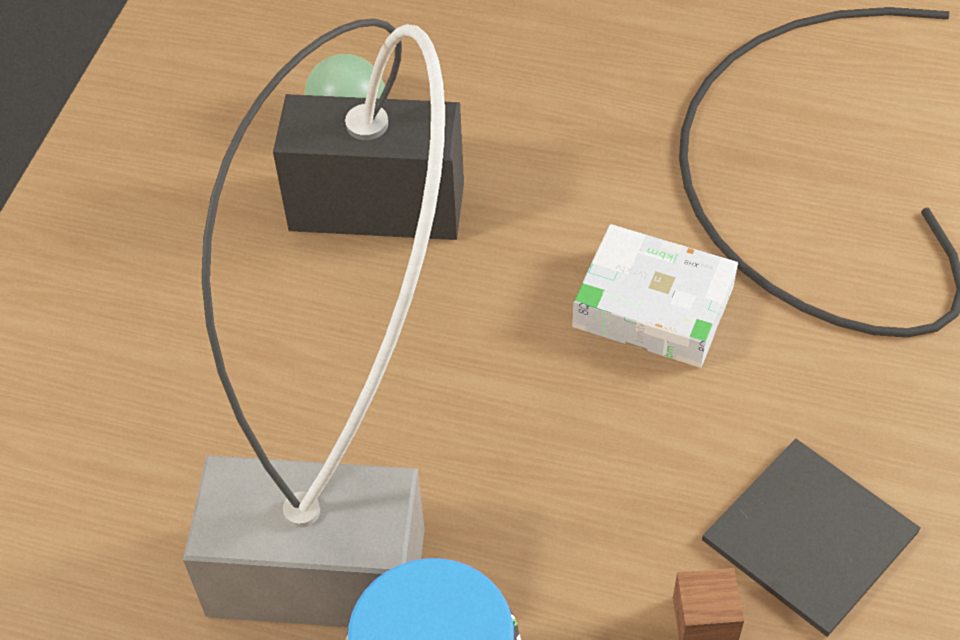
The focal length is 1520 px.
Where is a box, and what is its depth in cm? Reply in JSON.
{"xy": [654, 295], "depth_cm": 95.8}
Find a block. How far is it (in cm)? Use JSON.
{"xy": [708, 605], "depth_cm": 83.0}
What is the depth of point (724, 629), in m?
0.831
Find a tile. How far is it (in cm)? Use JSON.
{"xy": [811, 536], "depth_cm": 88.1}
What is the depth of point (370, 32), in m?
1.144
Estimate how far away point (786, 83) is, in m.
1.103
